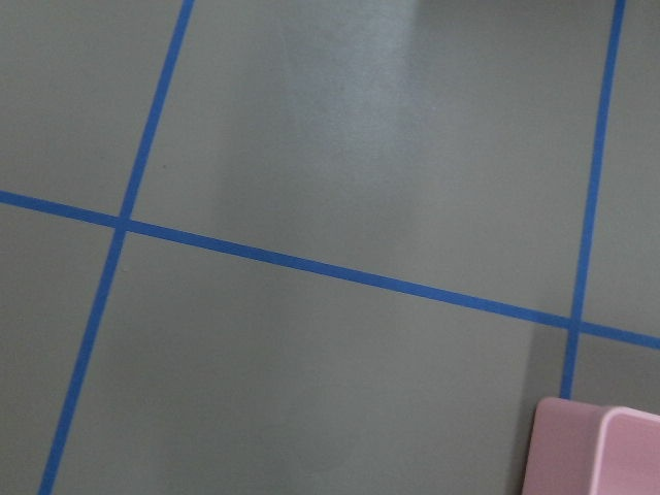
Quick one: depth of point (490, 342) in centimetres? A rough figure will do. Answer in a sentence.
The camera depth at point (490, 342) is 41 cm.
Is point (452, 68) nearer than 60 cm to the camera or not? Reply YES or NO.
YES
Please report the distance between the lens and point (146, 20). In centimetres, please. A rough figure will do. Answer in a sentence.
Point (146, 20) has a depth from the camera of 43 cm.
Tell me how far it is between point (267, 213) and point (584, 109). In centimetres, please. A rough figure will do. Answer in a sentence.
As the crow flies, point (267, 213) to point (584, 109) is 31 cm.
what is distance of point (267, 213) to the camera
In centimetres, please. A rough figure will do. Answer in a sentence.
Point (267, 213) appears at a camera distance of 41 cm.
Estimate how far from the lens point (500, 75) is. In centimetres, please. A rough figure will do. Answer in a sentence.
The picture puts point (500, 75) at a depth of 44 cm.
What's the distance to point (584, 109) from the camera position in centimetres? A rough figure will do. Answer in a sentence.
From the look of it, point (584, 109) is 45 cm from the camera.
